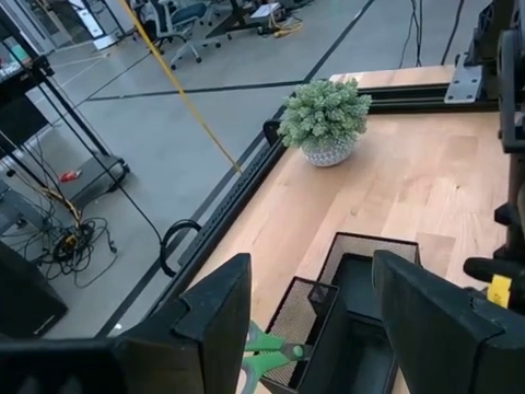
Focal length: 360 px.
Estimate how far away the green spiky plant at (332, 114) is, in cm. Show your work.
Physical span ≈ 13.3 cm
Edges: (284, 114), (365, 114)
Apparent span = 365 - 284 = 81 px
Depth = focal length × physical span / apparent span = 360 × 13.3 / 81 = 59.1 cm
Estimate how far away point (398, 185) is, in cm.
55.3
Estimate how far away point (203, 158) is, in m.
2.64
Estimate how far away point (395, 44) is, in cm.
293.1
